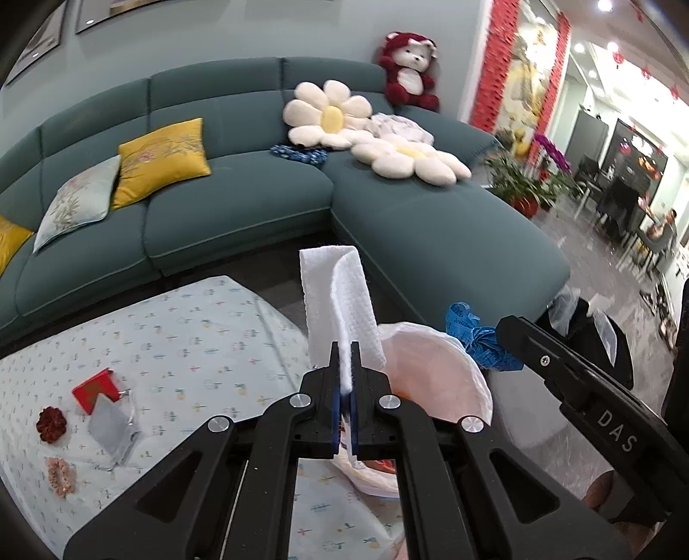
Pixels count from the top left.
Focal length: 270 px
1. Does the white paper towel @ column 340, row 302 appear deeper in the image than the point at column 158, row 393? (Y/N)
N
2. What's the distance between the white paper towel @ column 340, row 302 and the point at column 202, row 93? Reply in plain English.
As the crow flies, the white paper towel @ column 340, row 302 to the point at column 202, row 93 is 1.404 m.
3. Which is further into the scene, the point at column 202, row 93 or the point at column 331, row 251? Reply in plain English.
Looking at the point at column 202, row 93 and the point at column 331, row 251, the one further back is the point at column 202, row 93.
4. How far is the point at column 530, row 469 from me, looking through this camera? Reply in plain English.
The camera is separated from the point at column 530, row 469 by 0.043 m.
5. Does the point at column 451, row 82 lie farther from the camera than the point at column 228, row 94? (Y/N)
Y
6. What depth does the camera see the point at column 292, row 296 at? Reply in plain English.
The camera sees the point at column 292, row 296 at a depth of 1.042 m.
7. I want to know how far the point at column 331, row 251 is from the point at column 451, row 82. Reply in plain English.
As the crow flies, the point at column 331, row 251 to the point at column 451, row 82 is 1.813 m.
